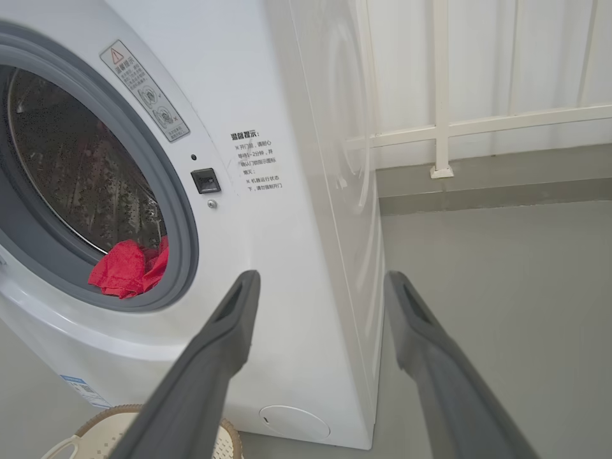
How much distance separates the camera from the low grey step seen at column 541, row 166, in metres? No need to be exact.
0.89 metres
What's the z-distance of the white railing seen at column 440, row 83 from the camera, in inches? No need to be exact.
33 inches
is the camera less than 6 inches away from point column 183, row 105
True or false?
false
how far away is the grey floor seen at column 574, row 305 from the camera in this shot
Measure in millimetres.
580 millimetres
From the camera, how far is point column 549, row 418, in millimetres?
431 millimetres
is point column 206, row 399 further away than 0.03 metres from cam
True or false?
true
